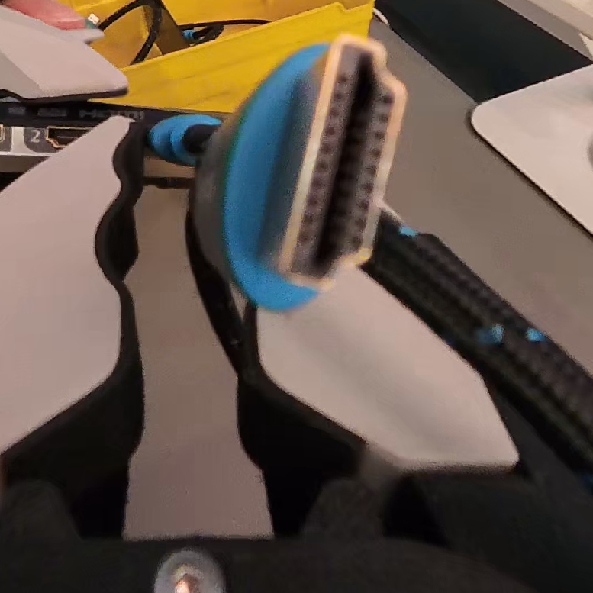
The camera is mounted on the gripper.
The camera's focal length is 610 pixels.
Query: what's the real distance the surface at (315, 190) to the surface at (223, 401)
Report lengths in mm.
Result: approximately 321 mm
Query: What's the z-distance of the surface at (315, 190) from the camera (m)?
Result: approximately 0.058 m
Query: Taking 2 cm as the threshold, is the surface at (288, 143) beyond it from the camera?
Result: yes
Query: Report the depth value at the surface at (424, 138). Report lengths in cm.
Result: approximately 49.0 cm
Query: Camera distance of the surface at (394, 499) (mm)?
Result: approximately 73 mm
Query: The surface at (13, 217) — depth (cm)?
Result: approximately 9.2 cm
